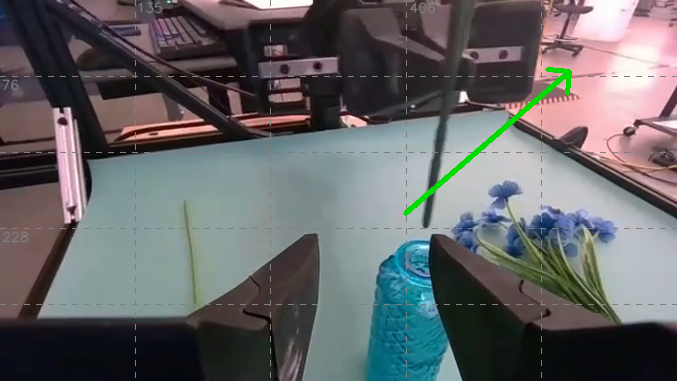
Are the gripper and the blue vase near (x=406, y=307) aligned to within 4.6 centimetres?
no
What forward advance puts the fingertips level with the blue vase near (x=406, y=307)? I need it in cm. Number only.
5.8
